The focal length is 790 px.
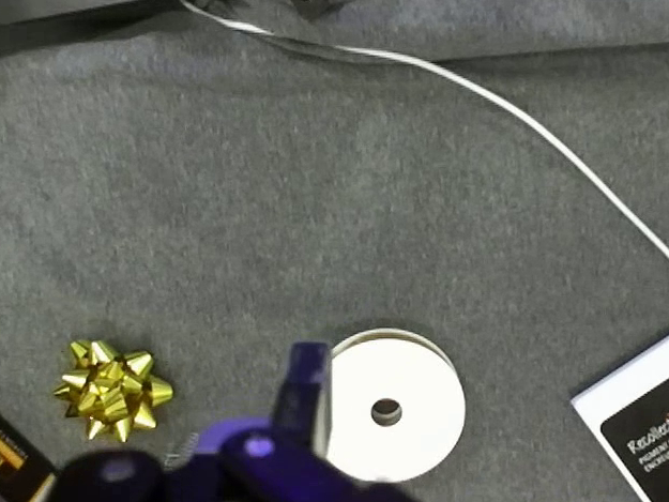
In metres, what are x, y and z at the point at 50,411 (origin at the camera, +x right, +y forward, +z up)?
(-0.182, 0.521, -0.104)

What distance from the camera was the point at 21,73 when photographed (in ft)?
1.54

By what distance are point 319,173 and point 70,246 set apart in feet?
0.52

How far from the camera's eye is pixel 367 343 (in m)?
0.48

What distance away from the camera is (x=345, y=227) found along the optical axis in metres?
0.48

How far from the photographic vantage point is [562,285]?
48.7 cm

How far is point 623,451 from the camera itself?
0.49m

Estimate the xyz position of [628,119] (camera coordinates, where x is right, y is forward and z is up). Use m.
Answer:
(0.176, 0.460, 0.079)

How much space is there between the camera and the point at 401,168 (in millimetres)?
474

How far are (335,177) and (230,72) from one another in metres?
0.08

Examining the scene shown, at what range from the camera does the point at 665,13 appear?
0.41 metres

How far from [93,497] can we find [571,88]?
1.358 ft

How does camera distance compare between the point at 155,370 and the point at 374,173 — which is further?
the point at 155,370

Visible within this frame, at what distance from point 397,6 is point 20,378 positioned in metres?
0.33

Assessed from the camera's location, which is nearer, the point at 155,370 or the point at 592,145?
the point at 592,145

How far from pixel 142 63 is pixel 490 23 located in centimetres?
19.7

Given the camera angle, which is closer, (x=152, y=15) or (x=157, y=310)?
(x=152, y=15)

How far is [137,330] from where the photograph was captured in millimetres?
504

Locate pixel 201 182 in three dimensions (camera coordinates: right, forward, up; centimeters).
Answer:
(-7.8, 48.0, 4.0)

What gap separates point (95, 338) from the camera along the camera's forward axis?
0.51 m

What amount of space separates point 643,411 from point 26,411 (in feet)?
1.31
